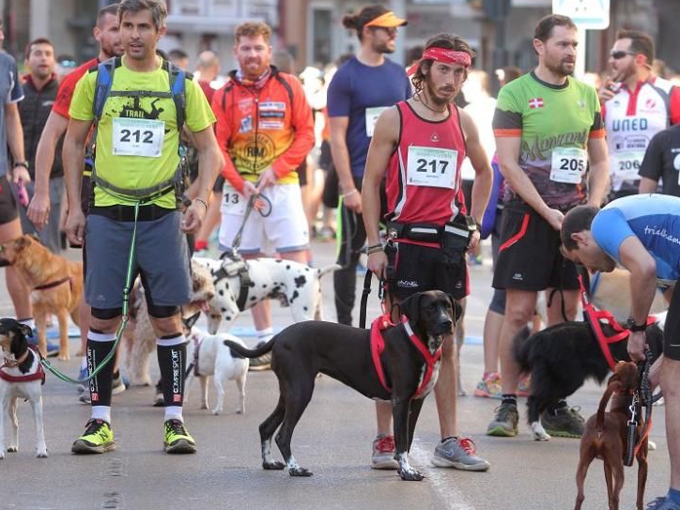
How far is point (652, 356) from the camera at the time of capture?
811cm

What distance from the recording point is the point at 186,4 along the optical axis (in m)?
59.3

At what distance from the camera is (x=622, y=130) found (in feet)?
38.9

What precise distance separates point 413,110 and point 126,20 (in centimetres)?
143

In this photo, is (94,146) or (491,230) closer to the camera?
(94,146)

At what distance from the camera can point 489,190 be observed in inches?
354

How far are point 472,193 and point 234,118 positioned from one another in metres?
2.73

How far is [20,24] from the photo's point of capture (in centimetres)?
6027

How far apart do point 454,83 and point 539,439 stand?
6.98ft

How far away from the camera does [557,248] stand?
9.67 m

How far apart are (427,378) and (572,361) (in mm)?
1393

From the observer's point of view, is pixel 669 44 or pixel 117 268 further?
pixel 669 44

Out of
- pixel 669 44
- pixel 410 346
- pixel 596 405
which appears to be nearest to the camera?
pixel 410 346

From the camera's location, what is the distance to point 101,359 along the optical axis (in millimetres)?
8842

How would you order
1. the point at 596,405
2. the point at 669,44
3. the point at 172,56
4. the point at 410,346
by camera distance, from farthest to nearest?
the point at 669,44
the point at 172,56
the point at 596,405
the point at 410,346

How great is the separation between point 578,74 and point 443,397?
853cm

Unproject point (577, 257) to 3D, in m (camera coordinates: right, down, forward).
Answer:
(0.97, 0.01, 7.30)

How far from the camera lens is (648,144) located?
37.4 feet

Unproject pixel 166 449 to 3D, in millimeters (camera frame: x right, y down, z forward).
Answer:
(-846, 949, 8762)

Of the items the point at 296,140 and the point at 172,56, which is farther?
the point at 172,56

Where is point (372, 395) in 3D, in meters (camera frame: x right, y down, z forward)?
(0.15, 0.65, 8.26)

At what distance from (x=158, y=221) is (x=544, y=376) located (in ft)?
7.25

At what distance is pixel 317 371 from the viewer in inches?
326
